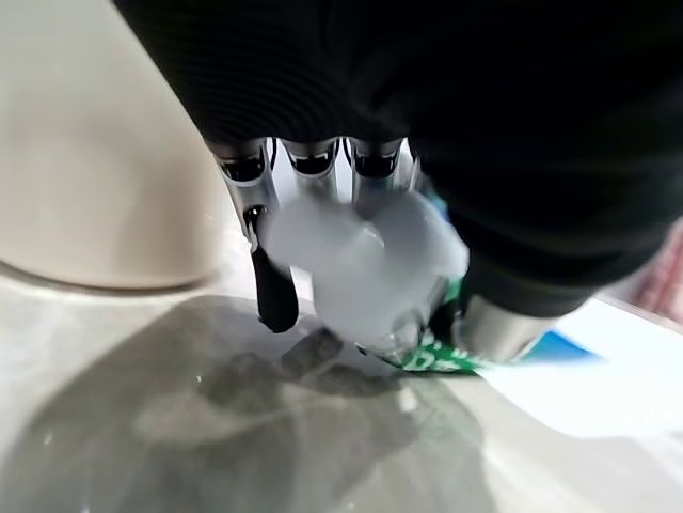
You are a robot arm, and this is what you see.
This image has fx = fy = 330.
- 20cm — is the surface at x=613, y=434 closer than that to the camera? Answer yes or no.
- yes
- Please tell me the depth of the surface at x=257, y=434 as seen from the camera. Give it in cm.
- It's roughly 7.2cm from the lens.
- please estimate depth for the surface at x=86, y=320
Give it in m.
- 0.135m or so.
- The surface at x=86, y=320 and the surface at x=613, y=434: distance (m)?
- I'd say 0.209m.
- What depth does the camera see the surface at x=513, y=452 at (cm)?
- Depth: 14.9cm.
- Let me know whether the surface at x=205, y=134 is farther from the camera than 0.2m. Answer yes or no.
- no
